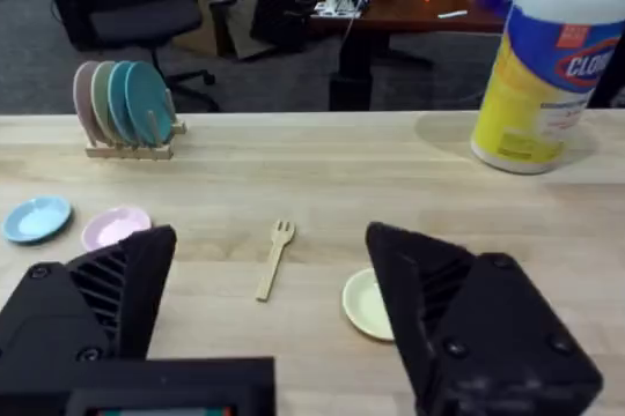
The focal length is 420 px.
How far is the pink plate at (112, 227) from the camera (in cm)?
46.3
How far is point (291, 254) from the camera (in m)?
0.459
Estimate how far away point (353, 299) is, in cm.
40.4
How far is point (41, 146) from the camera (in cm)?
65.0
